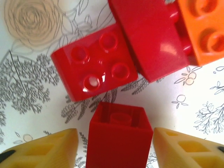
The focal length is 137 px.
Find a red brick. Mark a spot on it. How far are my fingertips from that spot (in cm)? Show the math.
Where the fingertips would meet: at (115, 134), depth ≈ 9.4 cm
Red brick: at (119, 143), depth ≈ 6.8 cm
Forward = object depth − fingertip depth = 6.8 − 9.4 = -2.6 cm
Right of the fingertips ≈ 0.2 cm
Down from the fingertips ≈ -0.4 cm
Total distance = √(forward² + right² + down²) = √((-2.6)² + 0.2² + (-0.4)²) = 2.6 cm
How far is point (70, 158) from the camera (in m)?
0.081
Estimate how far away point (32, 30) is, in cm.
9.0
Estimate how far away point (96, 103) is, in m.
0.098
